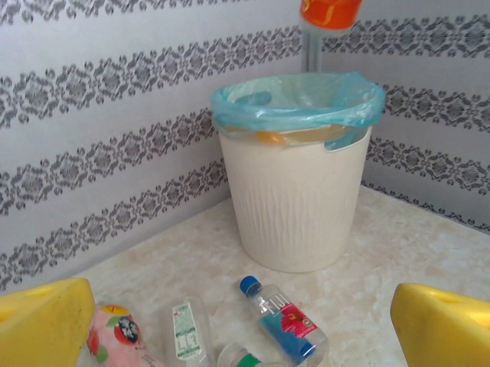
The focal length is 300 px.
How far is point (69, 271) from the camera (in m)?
0.594
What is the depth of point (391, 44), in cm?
65.0
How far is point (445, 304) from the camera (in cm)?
7.5
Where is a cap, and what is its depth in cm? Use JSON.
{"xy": [249, 280], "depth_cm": 49.0}
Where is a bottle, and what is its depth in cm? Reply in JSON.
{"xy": [303, 343], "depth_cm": 37.7}
